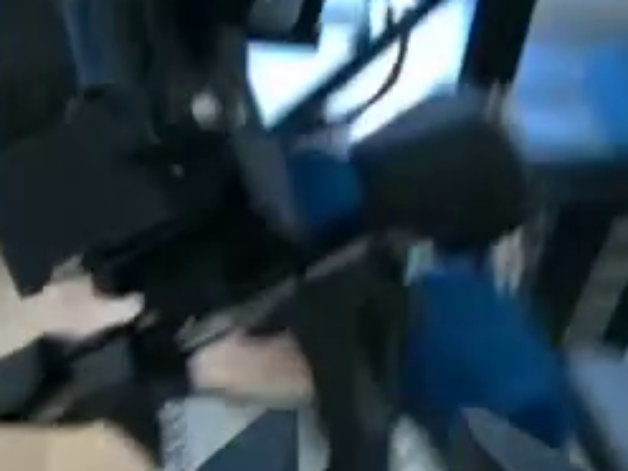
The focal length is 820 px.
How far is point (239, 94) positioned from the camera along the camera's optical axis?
0.27 metres

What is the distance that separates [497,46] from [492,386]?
30.8 centimetres

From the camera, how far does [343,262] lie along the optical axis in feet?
0.82

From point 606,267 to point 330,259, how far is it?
0.64 m

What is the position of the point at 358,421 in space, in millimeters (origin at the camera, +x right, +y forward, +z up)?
(12, 233, -54)

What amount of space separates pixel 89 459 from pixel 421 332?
0.730 ft

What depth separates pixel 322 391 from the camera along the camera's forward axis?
235 mm

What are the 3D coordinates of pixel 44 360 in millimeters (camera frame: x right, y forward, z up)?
(-89, 264, -41)

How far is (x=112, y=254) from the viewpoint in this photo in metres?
0.23

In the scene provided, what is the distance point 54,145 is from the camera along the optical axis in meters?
0.21

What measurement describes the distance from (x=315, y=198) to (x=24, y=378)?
0.369 ft

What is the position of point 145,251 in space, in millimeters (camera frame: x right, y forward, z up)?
(-51, 247, -5)

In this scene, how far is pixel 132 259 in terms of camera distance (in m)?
0.25

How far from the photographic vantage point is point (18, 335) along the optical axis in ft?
1.84

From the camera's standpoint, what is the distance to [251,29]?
0.26 meters

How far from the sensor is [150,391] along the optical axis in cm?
25.1

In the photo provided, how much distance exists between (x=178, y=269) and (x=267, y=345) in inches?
1.59
